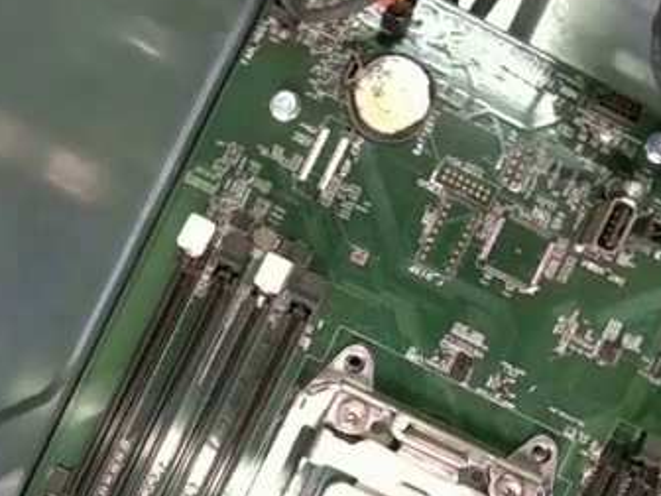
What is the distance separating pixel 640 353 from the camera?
8.12 inches

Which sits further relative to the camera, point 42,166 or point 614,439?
point 614,439

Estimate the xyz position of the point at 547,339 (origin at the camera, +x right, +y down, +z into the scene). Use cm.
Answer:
(5.9, 2.5, 20.6)

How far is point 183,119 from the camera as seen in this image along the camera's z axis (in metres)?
0.195

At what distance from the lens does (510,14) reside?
22.3 centimetres

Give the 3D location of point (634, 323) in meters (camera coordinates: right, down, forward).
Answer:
(0.083, 0.021, 0.207)

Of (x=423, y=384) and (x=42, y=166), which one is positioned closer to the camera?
(x=42, y=166)

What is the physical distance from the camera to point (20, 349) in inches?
6.19

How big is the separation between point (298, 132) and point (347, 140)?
13 millimetres

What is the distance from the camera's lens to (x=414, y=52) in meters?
0.208

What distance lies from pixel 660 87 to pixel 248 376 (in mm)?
140

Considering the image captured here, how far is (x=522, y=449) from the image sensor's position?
0.204 m

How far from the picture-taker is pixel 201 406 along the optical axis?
202mm

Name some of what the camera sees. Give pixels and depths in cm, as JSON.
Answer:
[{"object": "glossy green circuit board", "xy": [524, 245], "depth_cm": 20.7}, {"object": "smooth grey case wall", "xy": [30, 107], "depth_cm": 11.2}]

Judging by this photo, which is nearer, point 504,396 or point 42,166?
point 42,166

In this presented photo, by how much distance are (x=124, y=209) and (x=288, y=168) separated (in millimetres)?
45

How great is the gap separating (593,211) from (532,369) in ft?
0.149

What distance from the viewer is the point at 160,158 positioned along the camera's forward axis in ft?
0.632
